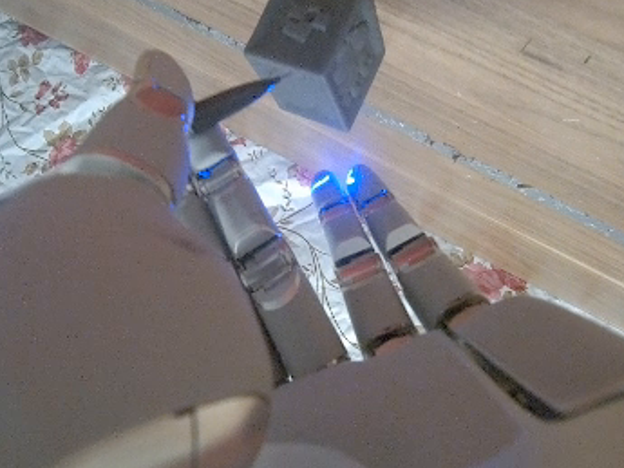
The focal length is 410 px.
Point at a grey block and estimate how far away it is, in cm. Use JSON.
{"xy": [315, 47], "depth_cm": 21.2}
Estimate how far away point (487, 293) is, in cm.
57.7
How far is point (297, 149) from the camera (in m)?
0.531
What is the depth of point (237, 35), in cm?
32.7
